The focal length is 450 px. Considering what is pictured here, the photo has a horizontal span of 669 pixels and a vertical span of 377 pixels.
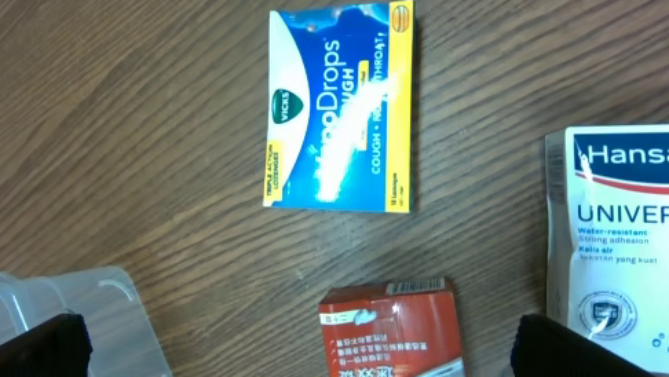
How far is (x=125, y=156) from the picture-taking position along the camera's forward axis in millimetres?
306

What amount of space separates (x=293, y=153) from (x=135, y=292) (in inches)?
6.00

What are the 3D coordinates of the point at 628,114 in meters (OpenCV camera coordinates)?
(0.148, -0.037, 0.237)

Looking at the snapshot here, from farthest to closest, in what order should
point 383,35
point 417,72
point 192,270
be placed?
point 192,270 > point 417,72 > point 383,35

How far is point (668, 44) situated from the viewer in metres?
0.233

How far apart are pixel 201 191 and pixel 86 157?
10.0cm

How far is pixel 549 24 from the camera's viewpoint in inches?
9.62

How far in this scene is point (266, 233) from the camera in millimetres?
282

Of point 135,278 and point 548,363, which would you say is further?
point 135,278

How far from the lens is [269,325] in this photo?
28.2 cm

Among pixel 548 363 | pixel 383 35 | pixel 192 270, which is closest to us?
pixel 548 363

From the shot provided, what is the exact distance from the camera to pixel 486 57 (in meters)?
0.252

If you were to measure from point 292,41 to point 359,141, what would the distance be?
0.224 ft

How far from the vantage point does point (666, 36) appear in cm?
23.3

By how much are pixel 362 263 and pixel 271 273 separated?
5.8cm

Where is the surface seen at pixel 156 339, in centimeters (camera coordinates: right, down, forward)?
(-11.9, 10.1, 29.0)

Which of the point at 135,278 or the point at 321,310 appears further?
the point at 135,278

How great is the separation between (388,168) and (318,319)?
10.5 cm

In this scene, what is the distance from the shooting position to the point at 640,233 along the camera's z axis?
0.657 ft

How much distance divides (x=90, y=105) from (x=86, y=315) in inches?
6.17

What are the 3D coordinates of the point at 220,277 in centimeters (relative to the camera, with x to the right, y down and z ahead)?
(-7.5, 5.8, 28.9)

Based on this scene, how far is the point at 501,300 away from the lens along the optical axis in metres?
0.251

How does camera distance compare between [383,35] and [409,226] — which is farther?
[409,226]
